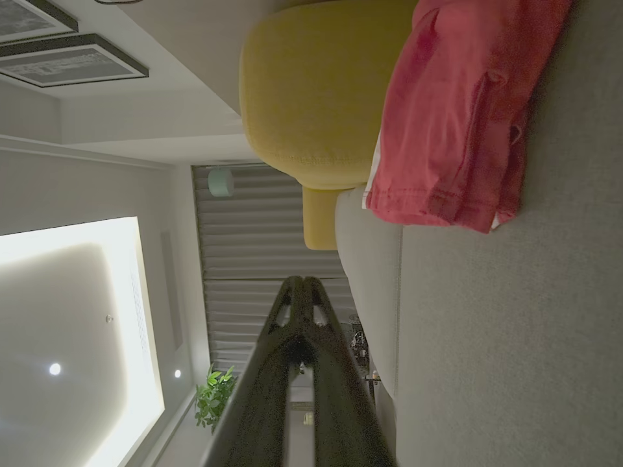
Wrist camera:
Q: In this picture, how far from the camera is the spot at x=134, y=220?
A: About 115.7 in
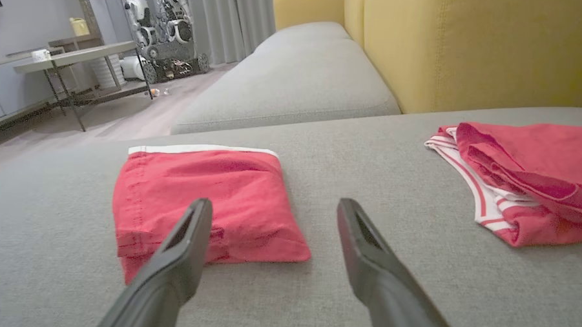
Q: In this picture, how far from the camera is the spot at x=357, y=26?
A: About 68.4 in
